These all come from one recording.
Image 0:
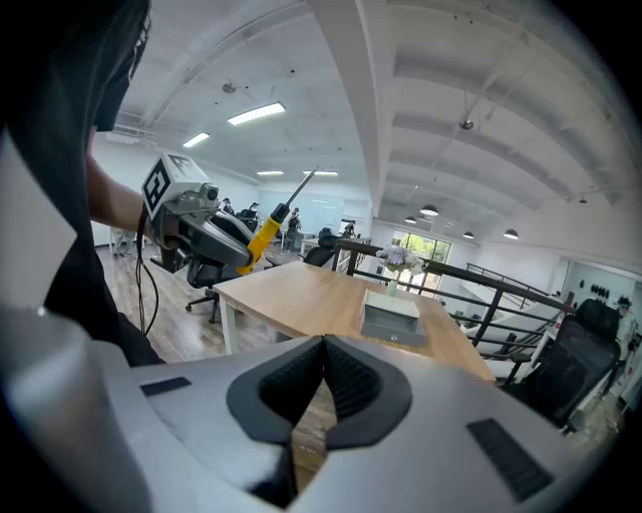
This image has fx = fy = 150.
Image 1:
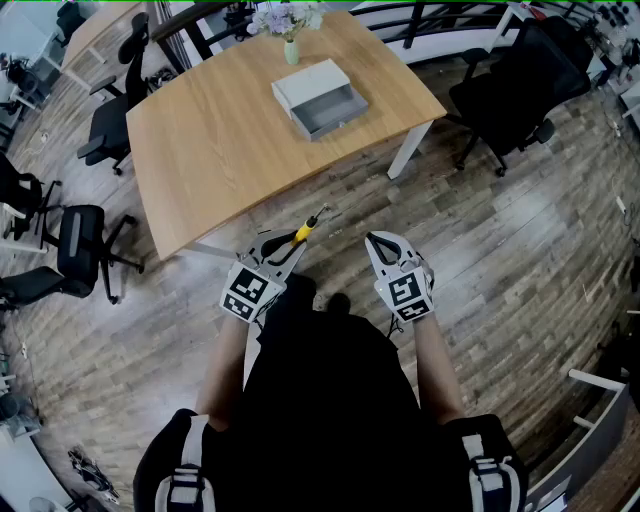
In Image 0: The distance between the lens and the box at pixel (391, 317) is 0.59 m.
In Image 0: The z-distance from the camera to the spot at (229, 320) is 0.67 m.
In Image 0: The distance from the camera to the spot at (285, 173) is 5.49 m.
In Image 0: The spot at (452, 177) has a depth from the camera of 3.27 m.
